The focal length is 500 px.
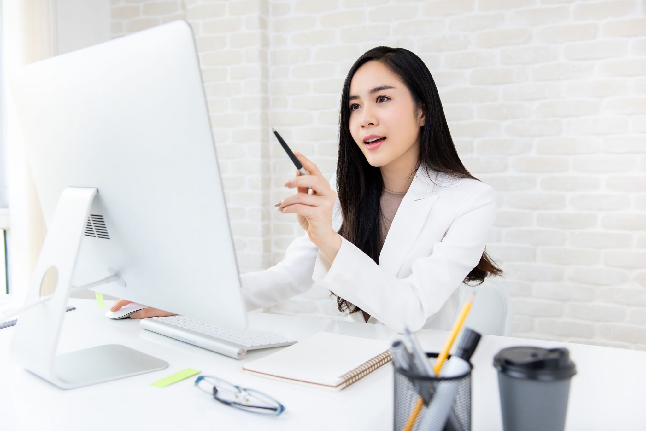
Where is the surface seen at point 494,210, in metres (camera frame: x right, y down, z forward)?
(0.46, -0.01, 1.33)

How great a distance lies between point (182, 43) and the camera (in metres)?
0.64

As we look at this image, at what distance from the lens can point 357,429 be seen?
634mm

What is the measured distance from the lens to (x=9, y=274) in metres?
2.66

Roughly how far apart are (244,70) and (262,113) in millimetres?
257

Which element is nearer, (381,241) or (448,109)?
(381,241)

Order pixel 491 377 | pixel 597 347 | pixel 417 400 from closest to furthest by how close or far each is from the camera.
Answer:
pixel 417 400 < pixel 491 377 < pixel 597 347

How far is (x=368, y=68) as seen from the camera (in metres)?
1.51

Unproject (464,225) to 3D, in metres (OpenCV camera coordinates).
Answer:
(0.36, 0.03, 1.29)

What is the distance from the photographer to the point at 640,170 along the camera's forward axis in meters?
2.16

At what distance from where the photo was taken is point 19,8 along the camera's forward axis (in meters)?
2.47

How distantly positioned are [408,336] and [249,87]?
95.5 inches

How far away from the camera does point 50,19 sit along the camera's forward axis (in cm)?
260

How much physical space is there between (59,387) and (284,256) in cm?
207

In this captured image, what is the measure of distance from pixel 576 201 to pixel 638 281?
1.40 ft

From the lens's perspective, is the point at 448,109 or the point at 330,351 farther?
the point at 448,109

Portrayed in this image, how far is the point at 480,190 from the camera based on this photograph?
1.35m

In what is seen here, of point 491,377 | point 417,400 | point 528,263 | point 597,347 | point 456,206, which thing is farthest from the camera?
point 528,263

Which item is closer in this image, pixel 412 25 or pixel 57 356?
pixel 57 356

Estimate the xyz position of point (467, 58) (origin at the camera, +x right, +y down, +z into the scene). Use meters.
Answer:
(0.69, -0.75, 2.38)

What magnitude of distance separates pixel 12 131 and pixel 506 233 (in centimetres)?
249

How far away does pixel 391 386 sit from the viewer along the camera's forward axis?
2.52 ft

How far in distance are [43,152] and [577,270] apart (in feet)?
7.15
